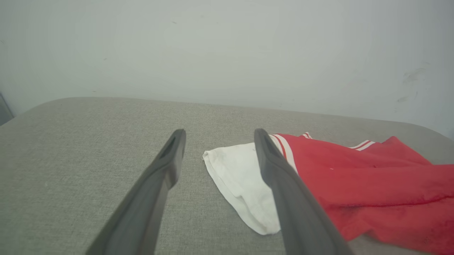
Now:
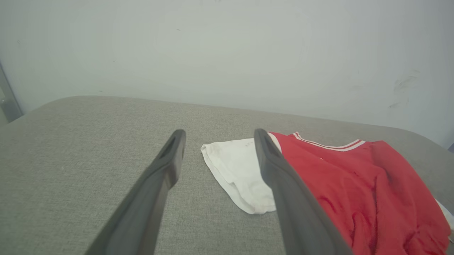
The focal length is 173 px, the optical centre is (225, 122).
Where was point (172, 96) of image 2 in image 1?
[170, 94]
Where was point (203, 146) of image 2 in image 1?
[205, 152]
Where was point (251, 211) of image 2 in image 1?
[262, 231]
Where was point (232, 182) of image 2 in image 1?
[240, 196]
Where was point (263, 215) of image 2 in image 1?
[276, 235]
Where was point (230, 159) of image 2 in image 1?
[235, 167]
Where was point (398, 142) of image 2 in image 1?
[411, 139]
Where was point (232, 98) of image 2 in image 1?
[233, 95]
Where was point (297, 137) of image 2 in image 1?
[308, 138]
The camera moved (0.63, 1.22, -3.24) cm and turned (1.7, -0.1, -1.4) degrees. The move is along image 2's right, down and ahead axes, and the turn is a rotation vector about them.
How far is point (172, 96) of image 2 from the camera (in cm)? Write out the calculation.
Match in image 1: (170, 94)
Lens distortion: small
Corrected for the turn = (170, 94) rotated by (-1.7, 0.1, 1.4) degrees = (171, 98)
Disparity in y = 98 − 96 = 2 px, too small to triangulate
Depth by eye ≈ 61.1 cm
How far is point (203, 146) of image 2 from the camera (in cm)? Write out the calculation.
Match in image 1: (205, 152)
Lens distortion: small
Corrected for the turn = (205, 152) rotated by (-1.7, 0.1, 1.4) degrees = (204, 157)
Disparity in y = 157 − 146 = 11 px
Pixels from centre = 157 − 122 = 35 px
Depth = (focal length × move down − pixels from centre × move ahead) / disparity = (173 × 1.22 − 35 × (-3.24)) / 11 = (211.06 − (-113.4)) / 11 = 324.46 / 11 = 29.5 cm
